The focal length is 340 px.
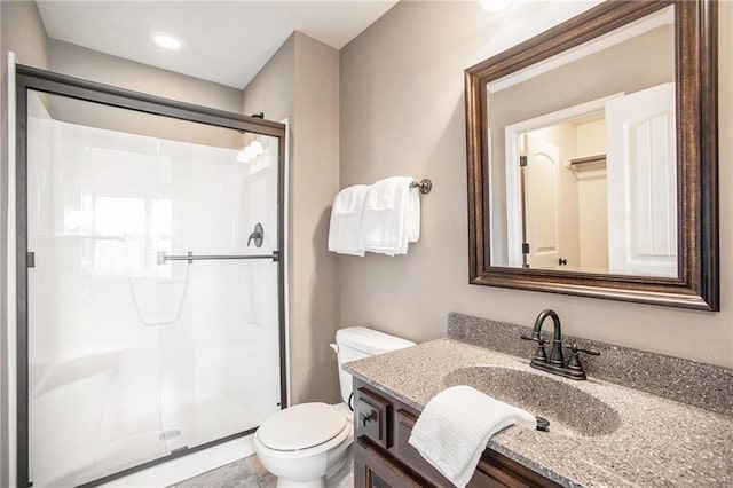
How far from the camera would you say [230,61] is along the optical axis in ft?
7.89

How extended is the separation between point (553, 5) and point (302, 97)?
138cm

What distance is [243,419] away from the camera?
6.73 feet

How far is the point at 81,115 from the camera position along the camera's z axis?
1.64m

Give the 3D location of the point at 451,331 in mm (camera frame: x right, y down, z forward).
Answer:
(367, 377, 1470)

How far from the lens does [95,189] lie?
1695mm

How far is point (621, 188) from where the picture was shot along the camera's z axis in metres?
1.01

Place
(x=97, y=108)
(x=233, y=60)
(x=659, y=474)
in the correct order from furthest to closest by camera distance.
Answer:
1. (x=233, y=60)
2. (x=97, y=108)
3. (x=659, y=474)

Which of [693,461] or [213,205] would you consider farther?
[213,205]

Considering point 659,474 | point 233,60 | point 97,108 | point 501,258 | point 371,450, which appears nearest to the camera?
point 659,474

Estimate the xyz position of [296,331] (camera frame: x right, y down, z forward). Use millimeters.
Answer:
(-422, 525, 2047)

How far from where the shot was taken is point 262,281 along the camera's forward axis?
2.14m

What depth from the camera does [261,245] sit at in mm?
2133

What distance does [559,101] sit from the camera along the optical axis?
3.84 feet

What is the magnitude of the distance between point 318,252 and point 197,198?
764mm

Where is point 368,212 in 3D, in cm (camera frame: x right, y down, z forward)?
(1, -16, 173)

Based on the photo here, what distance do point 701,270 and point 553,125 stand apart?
61 centimetres

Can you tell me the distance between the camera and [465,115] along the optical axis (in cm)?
140

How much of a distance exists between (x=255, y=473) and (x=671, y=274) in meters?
1.99

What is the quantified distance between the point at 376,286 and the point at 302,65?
1.40 meters

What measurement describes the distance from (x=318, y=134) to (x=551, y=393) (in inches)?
71.4

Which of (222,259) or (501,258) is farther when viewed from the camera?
(222,259)

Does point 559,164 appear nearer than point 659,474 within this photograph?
No
